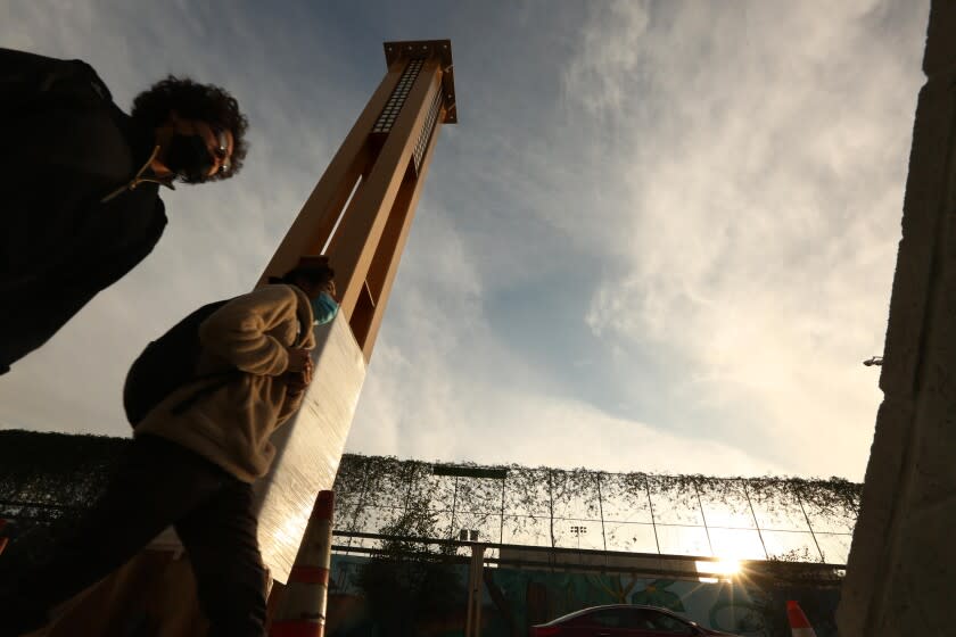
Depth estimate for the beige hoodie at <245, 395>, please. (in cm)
approx. 168 cm
